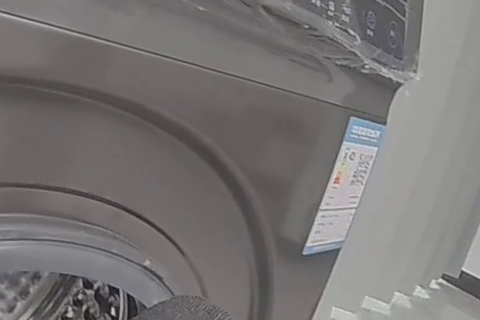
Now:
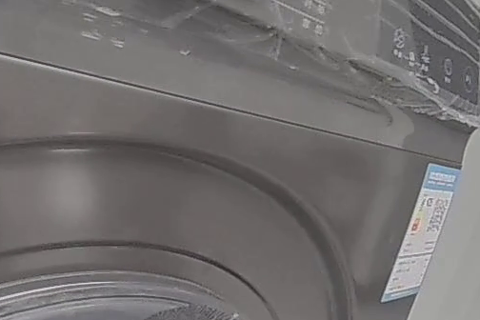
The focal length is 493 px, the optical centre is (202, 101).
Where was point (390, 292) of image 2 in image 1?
[312, 246]
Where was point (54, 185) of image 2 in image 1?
out of view
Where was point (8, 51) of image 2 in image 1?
out of view
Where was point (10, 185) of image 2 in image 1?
out of view
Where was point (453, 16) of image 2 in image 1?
out of view
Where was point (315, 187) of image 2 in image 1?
[228, 134]
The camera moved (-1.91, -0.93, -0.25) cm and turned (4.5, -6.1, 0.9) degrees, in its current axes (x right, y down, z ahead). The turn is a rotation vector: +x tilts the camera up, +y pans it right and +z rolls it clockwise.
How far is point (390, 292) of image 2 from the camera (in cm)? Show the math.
In image 1: (312, 246)
Lens distortion: too large to triangulate
Depth by eye ≈ 35.3 cm
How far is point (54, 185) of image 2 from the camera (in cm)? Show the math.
In image 1: out of view, so can't triangulate
Depth by eye ≈ 18.6 cm
